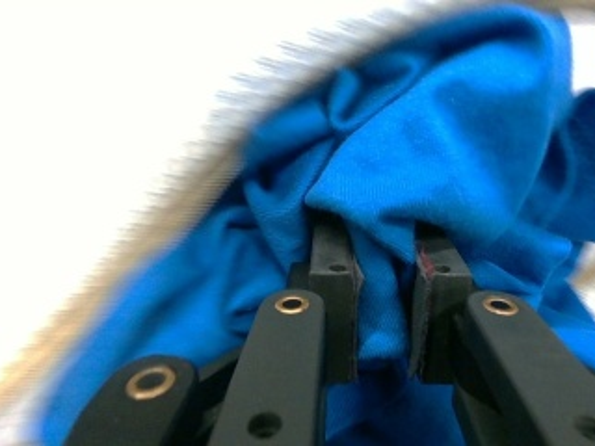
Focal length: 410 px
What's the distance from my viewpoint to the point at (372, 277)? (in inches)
3.4 in
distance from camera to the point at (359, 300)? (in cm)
8.5 cm
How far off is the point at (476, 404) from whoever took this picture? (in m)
0.064 m
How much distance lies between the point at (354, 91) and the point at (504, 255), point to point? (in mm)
54 mm
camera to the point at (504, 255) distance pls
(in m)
0.096 m
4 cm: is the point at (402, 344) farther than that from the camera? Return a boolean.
true
